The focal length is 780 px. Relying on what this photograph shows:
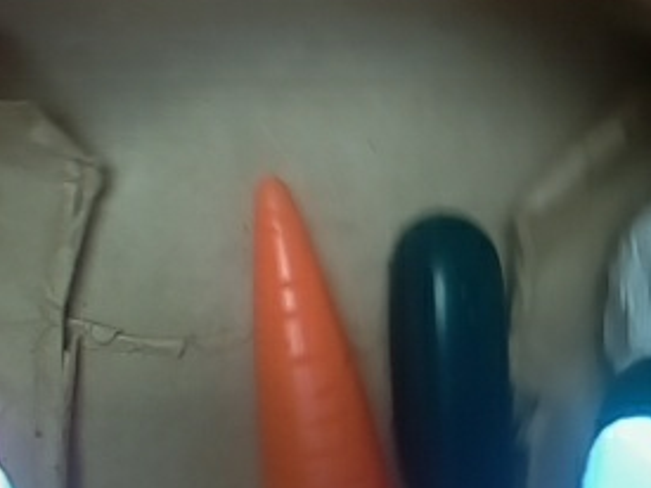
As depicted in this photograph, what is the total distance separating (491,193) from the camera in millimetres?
181

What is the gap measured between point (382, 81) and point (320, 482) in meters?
0.088

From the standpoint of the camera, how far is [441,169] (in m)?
0.181

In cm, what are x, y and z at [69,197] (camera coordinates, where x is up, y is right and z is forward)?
(1.0, -5.8, 17.3)

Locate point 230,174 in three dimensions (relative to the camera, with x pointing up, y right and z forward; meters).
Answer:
(0.016, -0.021, 0.178)

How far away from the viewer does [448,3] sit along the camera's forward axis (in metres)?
0.175

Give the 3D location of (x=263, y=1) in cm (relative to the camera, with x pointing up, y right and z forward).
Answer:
(5.4, -1.3, 17.1)

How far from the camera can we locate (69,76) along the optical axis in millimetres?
173

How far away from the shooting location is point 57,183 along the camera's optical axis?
0.173 metres

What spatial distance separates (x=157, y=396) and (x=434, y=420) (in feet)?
0.203

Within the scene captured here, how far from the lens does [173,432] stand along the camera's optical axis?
181 mm

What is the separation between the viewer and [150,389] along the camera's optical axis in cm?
18.0

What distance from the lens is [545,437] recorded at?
7.26 inches

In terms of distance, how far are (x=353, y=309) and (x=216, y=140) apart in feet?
0.162

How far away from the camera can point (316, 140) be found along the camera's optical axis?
0.587ft

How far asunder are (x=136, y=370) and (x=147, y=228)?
3.3cm

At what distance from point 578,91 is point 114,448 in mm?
134

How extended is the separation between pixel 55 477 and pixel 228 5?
112 millimetres
